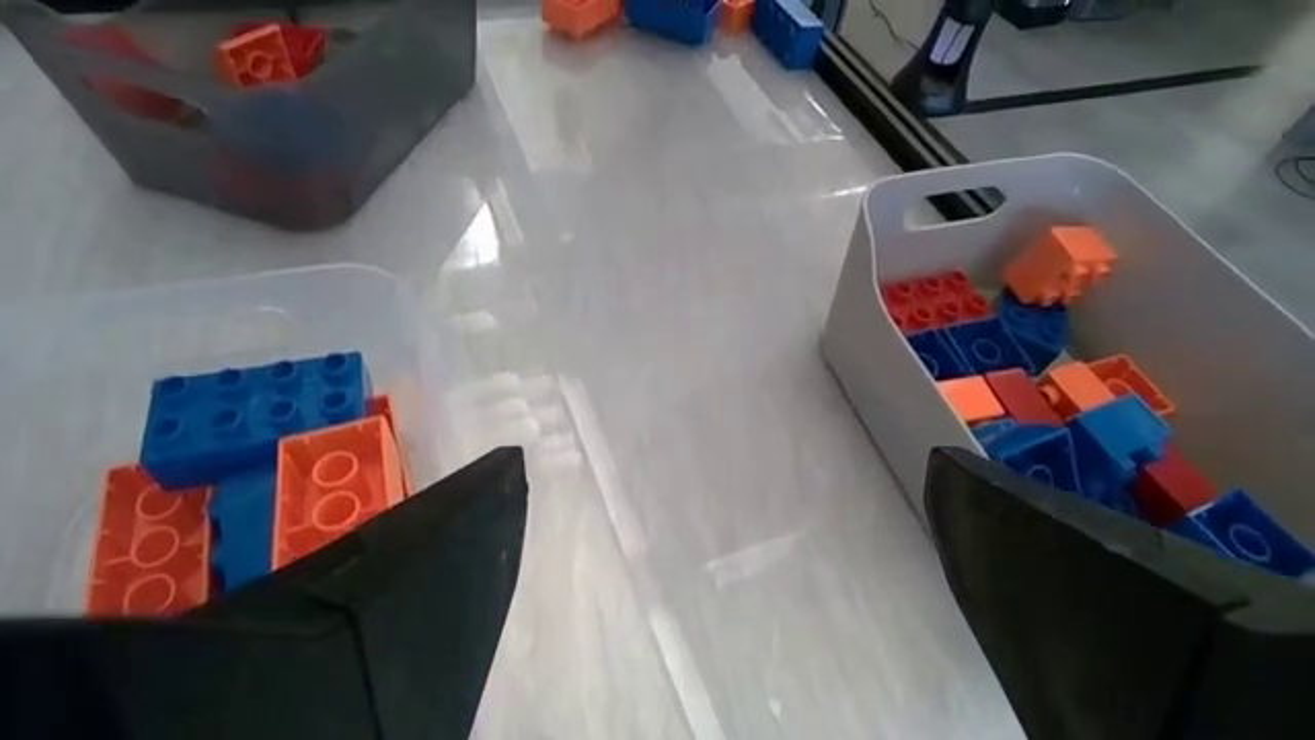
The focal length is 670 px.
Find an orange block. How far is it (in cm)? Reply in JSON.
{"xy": [153, 533], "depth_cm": 20.5}
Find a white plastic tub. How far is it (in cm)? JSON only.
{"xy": [1180, 315], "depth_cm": 28.0}
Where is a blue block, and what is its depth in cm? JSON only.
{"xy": [220, 414], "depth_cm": 21.2}
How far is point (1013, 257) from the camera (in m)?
0.323
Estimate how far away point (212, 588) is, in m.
0.200
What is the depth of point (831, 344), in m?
0.307
